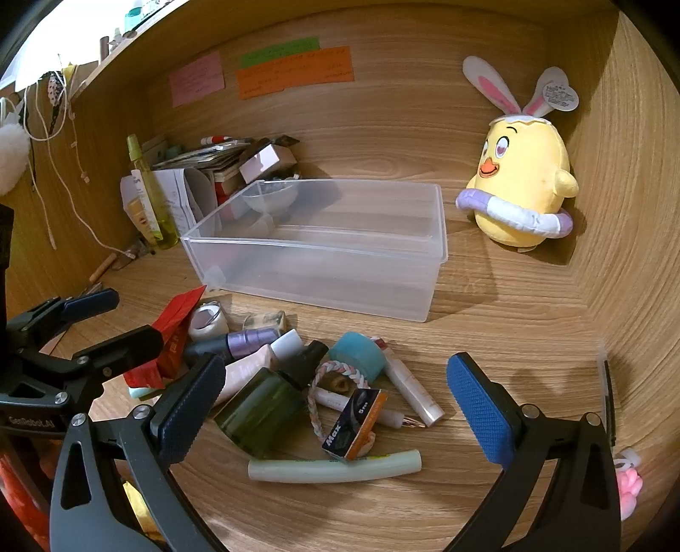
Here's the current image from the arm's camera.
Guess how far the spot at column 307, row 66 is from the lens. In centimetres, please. About 31.5 cm
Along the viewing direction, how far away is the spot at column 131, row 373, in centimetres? About 16.2 cm
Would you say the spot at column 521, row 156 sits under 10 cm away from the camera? No
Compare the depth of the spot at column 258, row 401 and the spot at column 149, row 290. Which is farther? The spot at column 149, row 290
